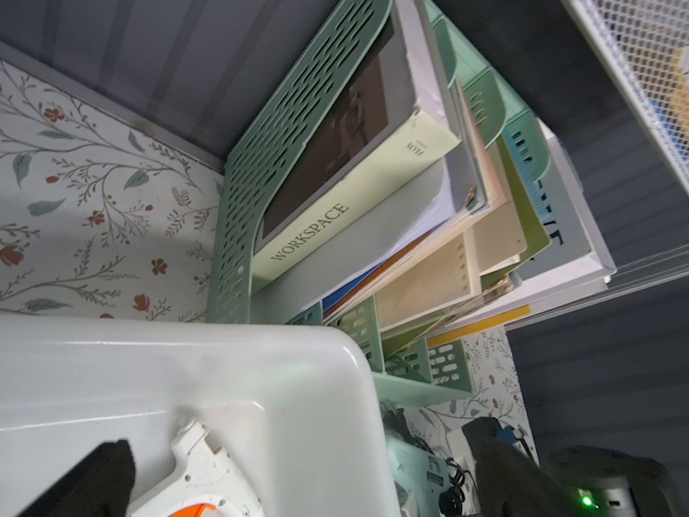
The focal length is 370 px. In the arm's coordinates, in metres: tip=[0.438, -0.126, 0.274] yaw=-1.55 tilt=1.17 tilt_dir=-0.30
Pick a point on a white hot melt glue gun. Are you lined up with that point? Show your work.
White hot melt glue gun: at (207, 481)
Where the gripper would land if lowered straight down: (94, 496)
Error right in the image ≈ 0.077 m
Error up in the image ≈ 0.010 m
Image right, in the arm's axes = (cos(yaw), sin(yaw)) = (cos(-1.55), sin(-1.55)) = (0.021, -1.000)
Image up, in the arm's axes = (-sin(yaw), cos(yaw)) = (1.000, 0.021)
Move = error right × image right + error up × image up = 0.077 × (0.021, -1.000) + 0.010 × (1.000, 0.021) = (0.012, -0.077) m
Goal = tip + move = (0.438, -0.126) + (0.012, -0.077) = (0.450, -0.203) m
Distance to move = √(0.012² + (-0.077)²) = 0.078 m
Lined up (within 0.02 m)? 0.078 ≥ 0.02, so no
